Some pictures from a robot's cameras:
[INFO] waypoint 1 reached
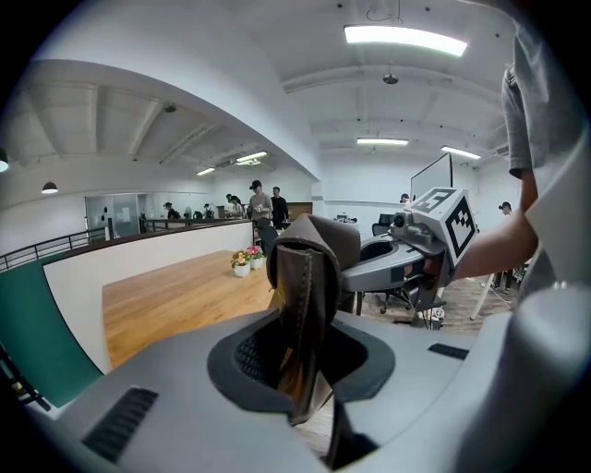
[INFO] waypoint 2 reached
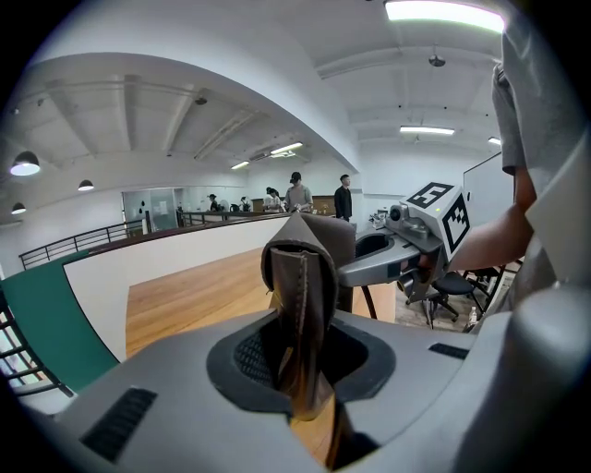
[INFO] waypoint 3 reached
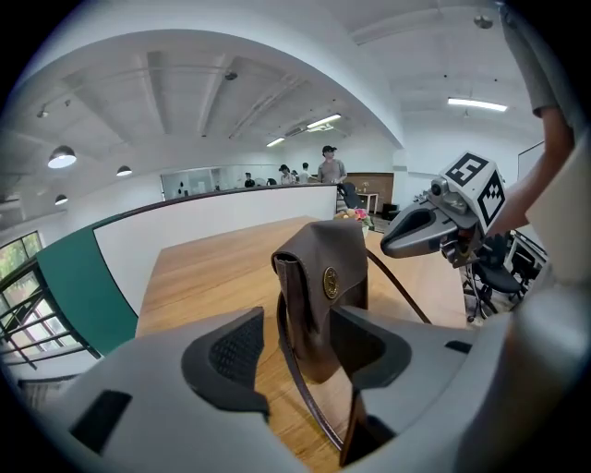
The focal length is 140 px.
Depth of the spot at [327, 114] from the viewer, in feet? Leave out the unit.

12

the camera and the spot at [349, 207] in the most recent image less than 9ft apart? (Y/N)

Y

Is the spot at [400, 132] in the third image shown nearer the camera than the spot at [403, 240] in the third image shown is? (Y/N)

N

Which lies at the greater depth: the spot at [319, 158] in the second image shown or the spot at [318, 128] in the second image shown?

spot at [319, 158] in the second image shown

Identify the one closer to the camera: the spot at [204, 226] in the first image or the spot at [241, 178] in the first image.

spot at [204, 226] in the first image

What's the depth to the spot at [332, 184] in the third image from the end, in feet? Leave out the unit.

15

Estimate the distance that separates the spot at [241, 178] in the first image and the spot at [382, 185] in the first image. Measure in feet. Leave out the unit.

18

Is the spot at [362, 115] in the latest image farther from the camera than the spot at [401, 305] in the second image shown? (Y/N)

Y

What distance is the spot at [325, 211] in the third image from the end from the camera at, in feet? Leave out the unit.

15

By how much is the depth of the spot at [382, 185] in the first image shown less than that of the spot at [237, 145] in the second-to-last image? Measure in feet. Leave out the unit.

2

